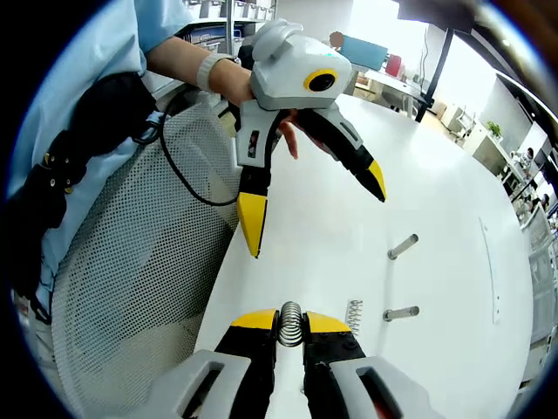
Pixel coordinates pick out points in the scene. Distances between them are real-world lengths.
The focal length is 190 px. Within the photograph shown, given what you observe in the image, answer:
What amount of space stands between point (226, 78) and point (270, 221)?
0.633 feet

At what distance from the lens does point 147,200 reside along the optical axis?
16.3 cm

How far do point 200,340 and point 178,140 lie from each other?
0.241m

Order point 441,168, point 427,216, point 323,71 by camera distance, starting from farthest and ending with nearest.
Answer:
point 441,168 → point 427,216 → point 323,71

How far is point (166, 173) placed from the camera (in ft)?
0.586

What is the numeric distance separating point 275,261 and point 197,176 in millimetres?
150

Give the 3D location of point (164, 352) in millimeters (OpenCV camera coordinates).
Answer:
(-161, 171, 157)

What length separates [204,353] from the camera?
0.053 m

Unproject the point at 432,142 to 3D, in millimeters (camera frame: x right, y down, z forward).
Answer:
(517, -283, 463)

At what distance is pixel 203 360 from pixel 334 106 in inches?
8.89

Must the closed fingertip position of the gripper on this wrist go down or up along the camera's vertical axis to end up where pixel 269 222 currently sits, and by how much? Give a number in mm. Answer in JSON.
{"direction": "up", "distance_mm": 62}

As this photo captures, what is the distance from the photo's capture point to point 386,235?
10.14 inches

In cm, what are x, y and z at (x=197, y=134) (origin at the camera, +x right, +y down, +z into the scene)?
(-11.6, -11.3, 20.1)

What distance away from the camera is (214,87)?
0.519ft

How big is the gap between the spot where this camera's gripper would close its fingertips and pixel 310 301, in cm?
8.9

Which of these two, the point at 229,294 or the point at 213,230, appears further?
the point at 213,230

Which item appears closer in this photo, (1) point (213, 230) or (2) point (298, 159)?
(1) point (213, 230)

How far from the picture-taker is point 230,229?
27.5cm

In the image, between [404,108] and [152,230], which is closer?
[152,230]

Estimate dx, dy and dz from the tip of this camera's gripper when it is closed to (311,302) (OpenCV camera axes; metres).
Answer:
(0.025, 0.034, 0.079)

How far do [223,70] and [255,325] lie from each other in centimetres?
23.0

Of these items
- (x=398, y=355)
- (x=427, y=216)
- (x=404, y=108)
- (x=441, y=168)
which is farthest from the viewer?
(x=404, y=108)

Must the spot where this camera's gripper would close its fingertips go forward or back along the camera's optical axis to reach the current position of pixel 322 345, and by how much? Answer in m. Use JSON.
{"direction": "back", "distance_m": 0.056}

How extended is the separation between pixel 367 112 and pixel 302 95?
0.519 m

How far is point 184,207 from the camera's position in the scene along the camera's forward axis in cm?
20.6

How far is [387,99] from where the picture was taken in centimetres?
198.3

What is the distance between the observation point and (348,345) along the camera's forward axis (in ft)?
0.214
